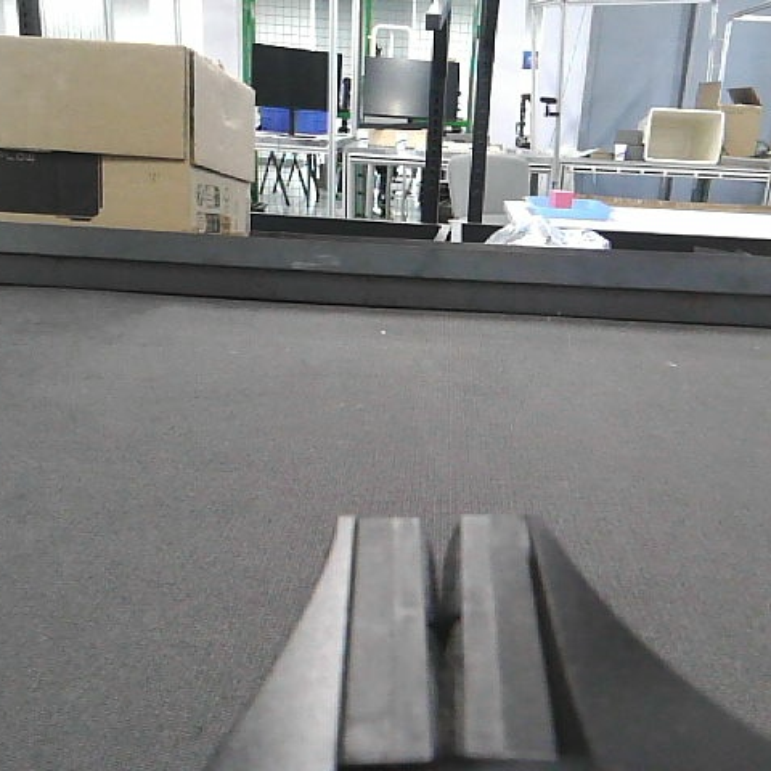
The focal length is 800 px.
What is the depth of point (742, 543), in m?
0.456
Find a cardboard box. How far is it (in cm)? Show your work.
Location: (29, 113)
Edge pixels: (81, 223), (93, 42)
Span in pixels = sqrt((93 - 81)^2 + (223 - 42)^2) = 181 px
Actual span ≈ 20.7 cm
Depth = focal length * actual span / span in pixels = 800 * 20.7 / 181 = 91.5 cm
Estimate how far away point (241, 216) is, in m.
1.160
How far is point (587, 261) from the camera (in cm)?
93.2
